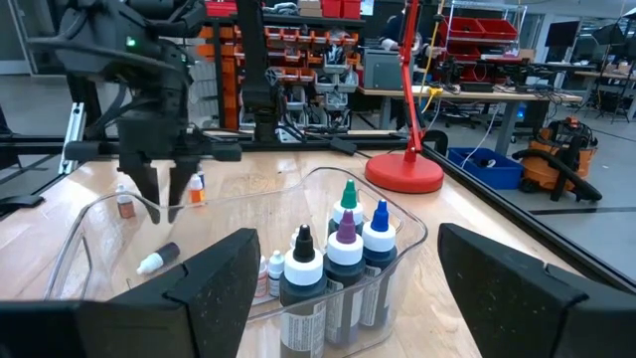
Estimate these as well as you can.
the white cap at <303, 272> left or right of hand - Left.
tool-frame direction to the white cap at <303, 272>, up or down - Down.
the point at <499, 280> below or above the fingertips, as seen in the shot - Below.
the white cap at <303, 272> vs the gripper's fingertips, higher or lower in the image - Lower.
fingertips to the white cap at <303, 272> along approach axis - 90 mm.
